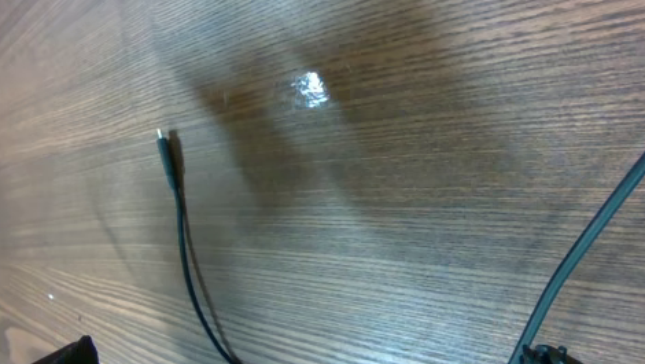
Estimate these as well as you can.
What is the distance between the camera and the spot at pixel column 258, row 121? Roughly is fine.
=> About 10 inches
Find the depth of the spot at pixel column 201, row 171. Roughly is fine.
=> About 11 inches
I'd like the distance from the camera to the spot at pixel column 415, row 132. Roughly is fine.
=> About 8 inches
